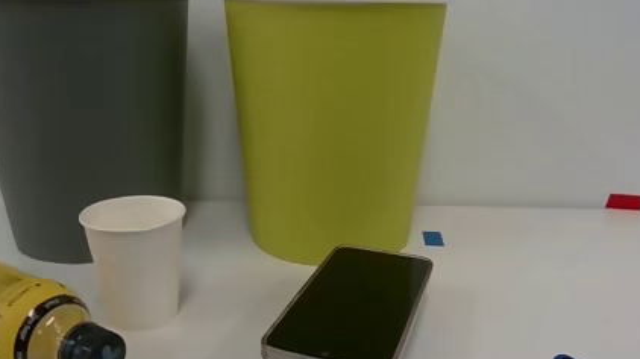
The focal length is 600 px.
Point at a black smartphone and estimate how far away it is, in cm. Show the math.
Position in the image: (352, 315)
Edge pixels: (294, 298), (411, 324)
Size in pixels = sqrt((411 - 294)^2 + (324 - 298)^2) = 120 px
True size ≈ 7.9 cm
Distance = focal length * true size / size in pixels = 600 * 7.9 / 120 = 39.5 cm
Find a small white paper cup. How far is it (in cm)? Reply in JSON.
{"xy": [137, 255], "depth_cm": 40.0}
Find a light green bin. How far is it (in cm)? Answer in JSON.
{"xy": [332, 123], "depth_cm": 48.5}
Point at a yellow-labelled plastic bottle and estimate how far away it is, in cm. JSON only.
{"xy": [14, 324], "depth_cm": 33.4}
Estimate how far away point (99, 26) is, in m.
0.45
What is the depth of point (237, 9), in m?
0.48
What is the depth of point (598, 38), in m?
0.63
